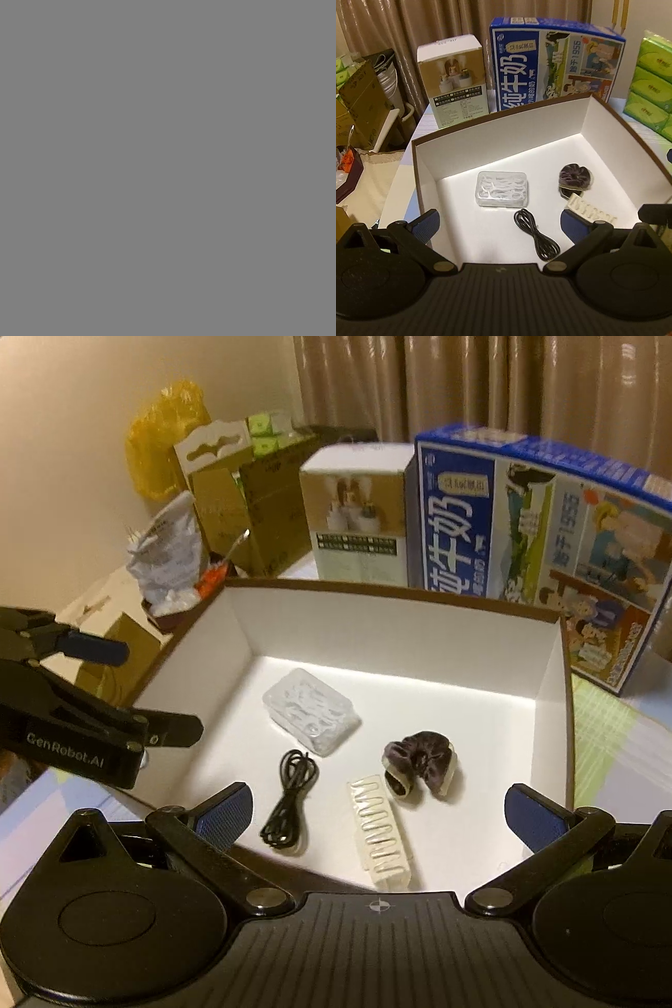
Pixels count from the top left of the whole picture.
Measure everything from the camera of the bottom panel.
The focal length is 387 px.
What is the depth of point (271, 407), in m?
1.39
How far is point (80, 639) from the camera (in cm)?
19.3
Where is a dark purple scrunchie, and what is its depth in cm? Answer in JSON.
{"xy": [423, 760], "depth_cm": 31.2}
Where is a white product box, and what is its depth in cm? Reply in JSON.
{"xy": [357, 517], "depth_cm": 43.2}
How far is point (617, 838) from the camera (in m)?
0.08
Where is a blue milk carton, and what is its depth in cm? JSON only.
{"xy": [549, 544], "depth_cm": 31.8}
